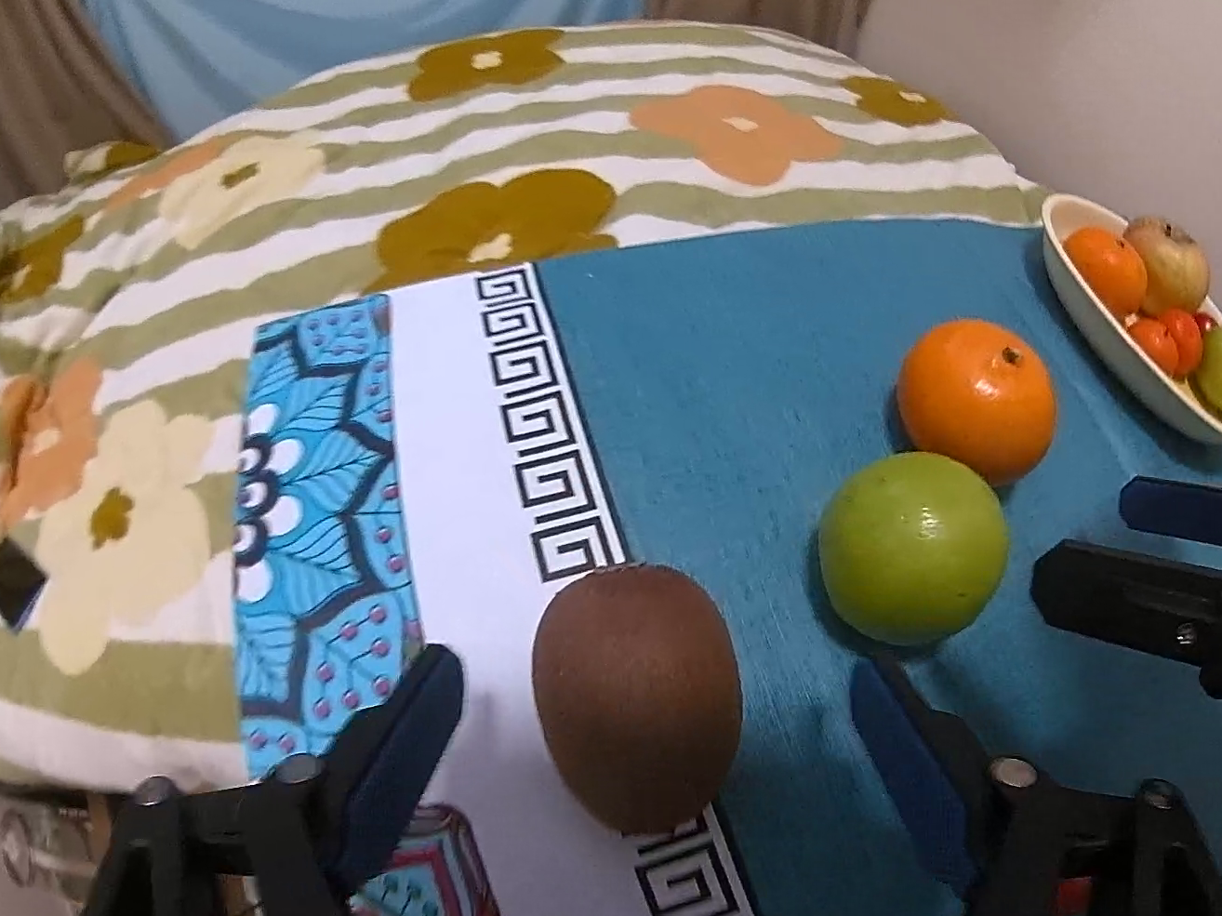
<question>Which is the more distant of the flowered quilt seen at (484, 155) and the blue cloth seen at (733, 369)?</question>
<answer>The flowered quilt.</answer>
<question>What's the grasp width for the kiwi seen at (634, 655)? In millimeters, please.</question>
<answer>46 millimeters.</answer>
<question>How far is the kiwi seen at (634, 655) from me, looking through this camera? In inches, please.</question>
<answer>4.7 inches.</answer>
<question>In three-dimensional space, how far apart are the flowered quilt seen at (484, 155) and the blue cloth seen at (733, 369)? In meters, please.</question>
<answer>0.571 meters.</answer>
